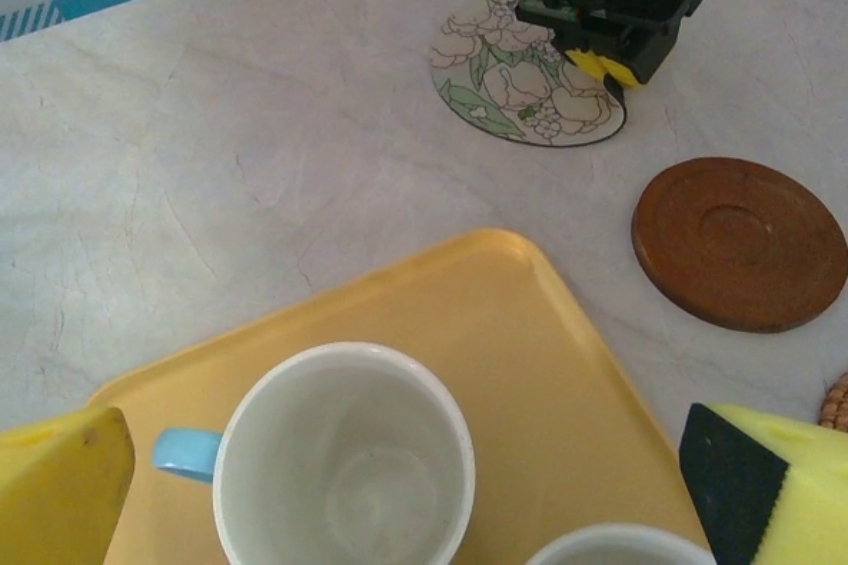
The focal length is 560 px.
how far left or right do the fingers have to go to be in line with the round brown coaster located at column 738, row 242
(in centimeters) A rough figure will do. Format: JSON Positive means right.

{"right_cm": 19}

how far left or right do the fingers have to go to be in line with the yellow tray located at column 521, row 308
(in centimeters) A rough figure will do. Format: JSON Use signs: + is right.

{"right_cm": 6}

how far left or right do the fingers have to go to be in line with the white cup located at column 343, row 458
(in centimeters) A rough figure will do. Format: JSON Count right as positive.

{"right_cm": -3}

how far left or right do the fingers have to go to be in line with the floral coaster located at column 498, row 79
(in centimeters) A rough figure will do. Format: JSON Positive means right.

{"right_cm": 7}

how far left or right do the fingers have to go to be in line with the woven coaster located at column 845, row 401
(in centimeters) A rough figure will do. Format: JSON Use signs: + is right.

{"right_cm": 21}

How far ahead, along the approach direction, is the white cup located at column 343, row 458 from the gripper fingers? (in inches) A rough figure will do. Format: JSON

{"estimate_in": 5}

